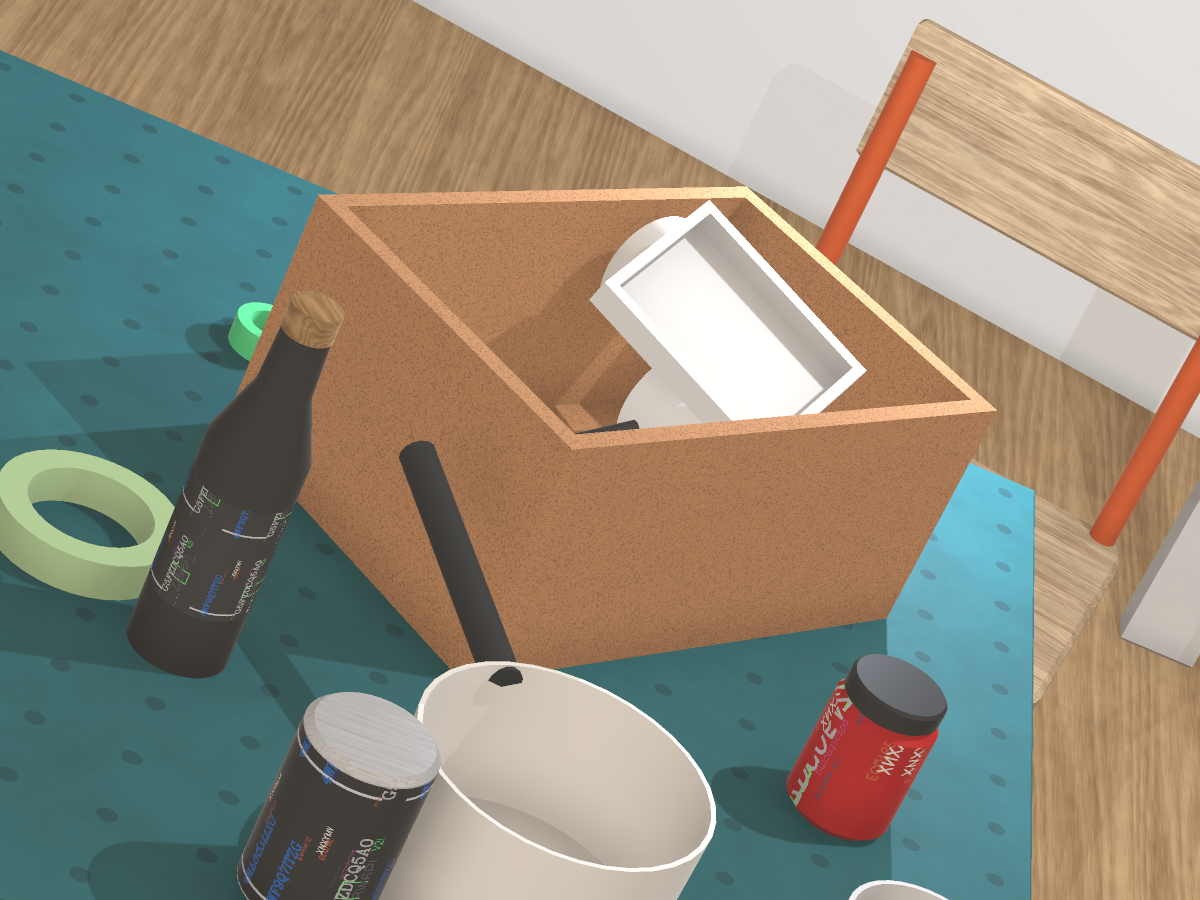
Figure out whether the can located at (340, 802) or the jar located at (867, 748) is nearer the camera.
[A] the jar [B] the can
[B] the can
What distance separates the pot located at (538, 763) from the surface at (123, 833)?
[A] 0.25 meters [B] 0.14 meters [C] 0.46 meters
[A] 0.25 meters
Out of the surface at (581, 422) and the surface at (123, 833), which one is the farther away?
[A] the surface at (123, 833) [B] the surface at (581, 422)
[B] the surface at (581, 422)
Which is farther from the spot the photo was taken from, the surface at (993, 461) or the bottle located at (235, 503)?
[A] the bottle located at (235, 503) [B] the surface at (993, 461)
[B] the surface at (993, 461)
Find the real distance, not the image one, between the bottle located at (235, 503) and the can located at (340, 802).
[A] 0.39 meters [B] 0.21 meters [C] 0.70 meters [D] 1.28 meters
[B] 0.21 meters
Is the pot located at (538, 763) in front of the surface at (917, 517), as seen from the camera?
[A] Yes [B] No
[A] Yes
